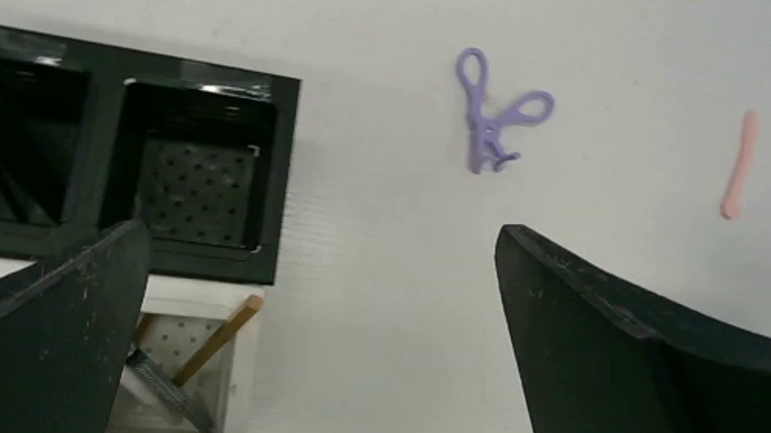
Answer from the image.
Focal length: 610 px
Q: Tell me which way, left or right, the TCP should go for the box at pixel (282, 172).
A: left
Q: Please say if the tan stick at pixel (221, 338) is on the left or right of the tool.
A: left
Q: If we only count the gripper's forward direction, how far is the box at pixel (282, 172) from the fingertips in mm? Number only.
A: 108
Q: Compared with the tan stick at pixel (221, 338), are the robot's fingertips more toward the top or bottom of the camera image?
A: top
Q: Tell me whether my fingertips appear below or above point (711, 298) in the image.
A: above
